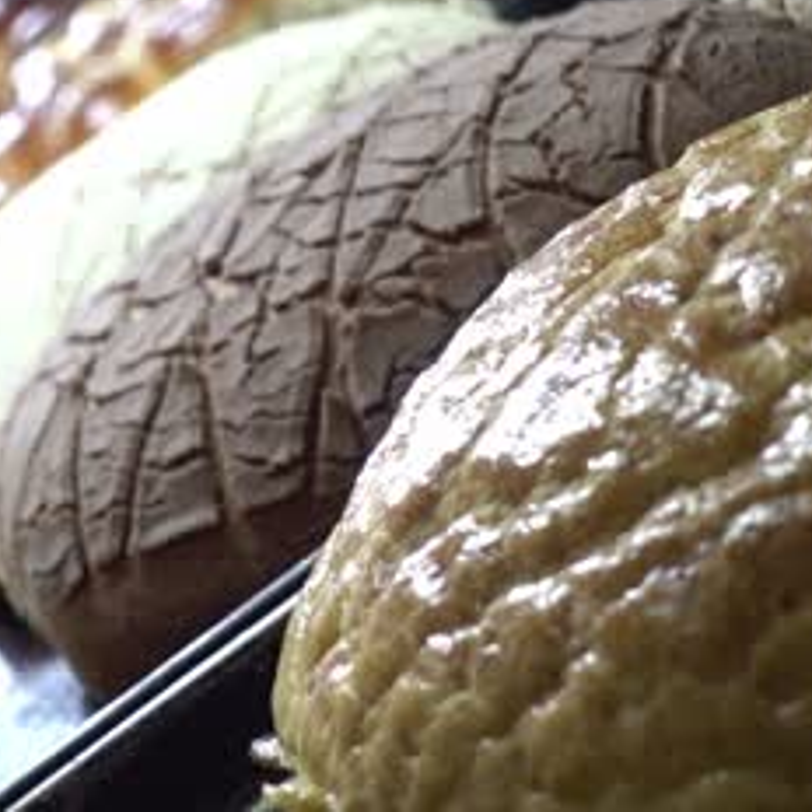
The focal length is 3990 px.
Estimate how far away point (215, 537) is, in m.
0.503
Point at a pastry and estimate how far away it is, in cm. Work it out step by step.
Position in the image: (323, 313)
Edges: (8, 586), (715, 5)
Span in the image = sqrt((715 - 8)**2 + (586 - 5)**2) = 915 px
Physical span ~ 11.5 cm
Distance from the camera = focal length * physical span / span in the image = 3990 * 11.5 / 915 = 50.1 cm
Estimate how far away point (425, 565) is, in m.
0.424
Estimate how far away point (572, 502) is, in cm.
41.6
